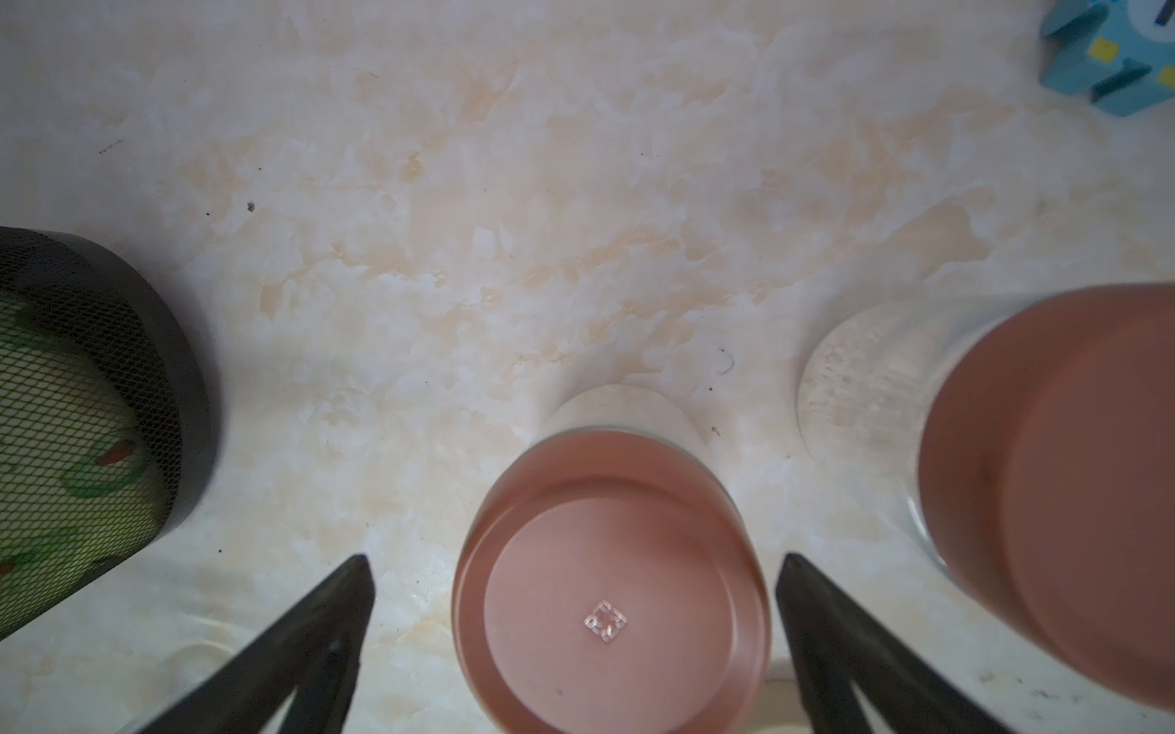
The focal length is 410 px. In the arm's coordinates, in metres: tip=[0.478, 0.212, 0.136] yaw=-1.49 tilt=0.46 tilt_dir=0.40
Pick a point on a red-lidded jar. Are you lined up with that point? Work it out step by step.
Red-lidded jar: at (609, 583)
Spot straight below the gripper: (579, 575)
Offset right in the picture ≈ 0.007 m
Offset up in the picture ≈ -0.002 m
Picture right, in the arm's axes = (cos(yaw), sin(yaw)) = (cos(-1.49), sin(-1.49)) = (0.081, -0.997)
Picture up, in the arm's axes = (-sin(yaw), cos(yaw)) = (0.997, 0.081)
Move = offset right × picture right + offset up × picture up = 0.007 × (0.081, -0.997) + (-0.002) × (0.997, 0.081) = (-0.001, -0.007) m
Goal = tip + move = (0.478, 0.212) + (-0.001, -0.007) = (0.477, 0.205) m
Length of the move = √((-0.001)² + (-0.007)²) = 0.007 m
Lined up (within 0.02 m)? 0.007 < 0.02, so yes
